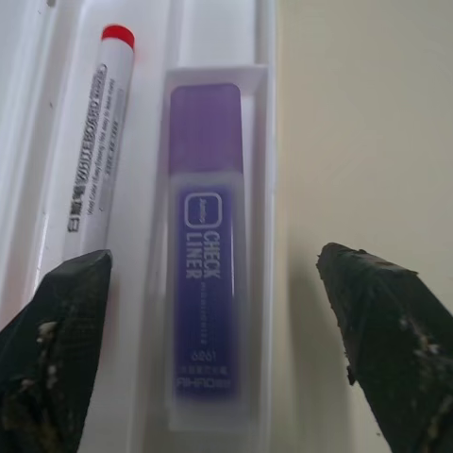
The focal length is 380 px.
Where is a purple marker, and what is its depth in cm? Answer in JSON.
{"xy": [208, 382], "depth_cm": 10.2}
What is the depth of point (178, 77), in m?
0.15
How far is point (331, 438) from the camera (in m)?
0.11
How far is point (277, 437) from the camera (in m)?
0.11
